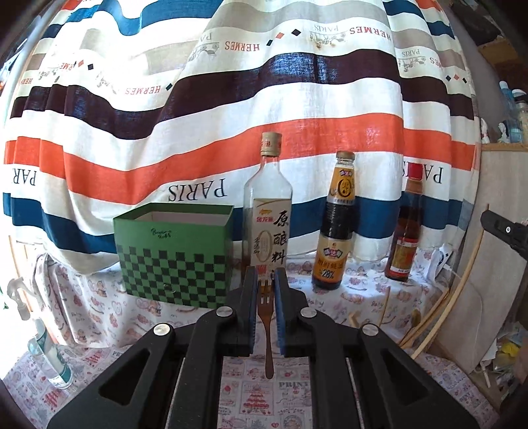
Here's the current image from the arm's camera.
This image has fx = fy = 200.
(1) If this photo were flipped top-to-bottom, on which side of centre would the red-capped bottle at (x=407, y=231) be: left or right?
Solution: right
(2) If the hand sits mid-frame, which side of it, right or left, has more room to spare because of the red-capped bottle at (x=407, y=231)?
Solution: left
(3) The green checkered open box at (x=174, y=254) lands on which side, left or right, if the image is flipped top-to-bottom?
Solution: left
